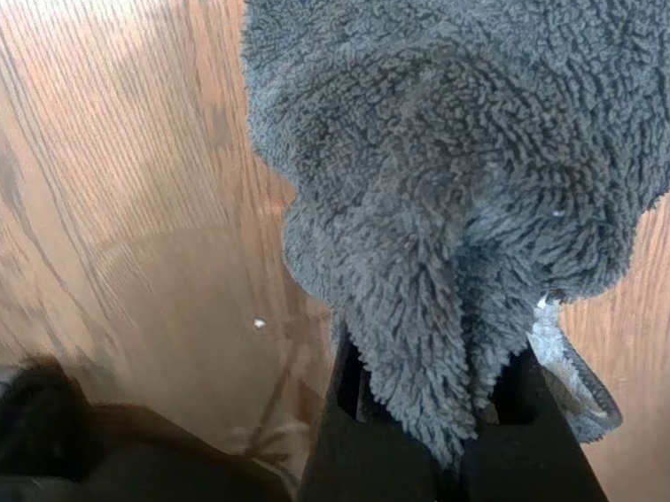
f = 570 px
- est. distance the surface at (269, 306) to the surface at (175, 155) (m): 0.151
- the surface at (193, 418) / the surface at (211, 135) distance (m): 0.276
- the surface at (193, 418) distance to camera (m): 0.562
